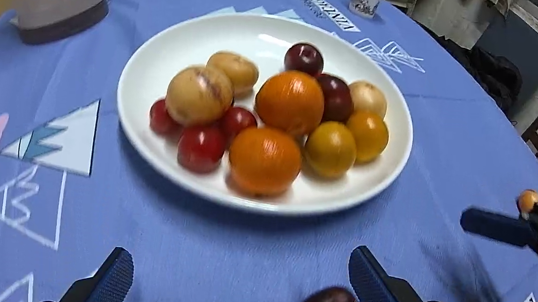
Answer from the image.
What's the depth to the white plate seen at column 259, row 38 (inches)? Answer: ~12 in
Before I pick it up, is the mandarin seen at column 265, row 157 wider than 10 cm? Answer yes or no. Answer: no
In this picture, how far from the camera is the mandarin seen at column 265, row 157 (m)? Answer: ~0.17 m
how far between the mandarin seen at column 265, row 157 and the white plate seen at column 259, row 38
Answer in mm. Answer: ~204 mm
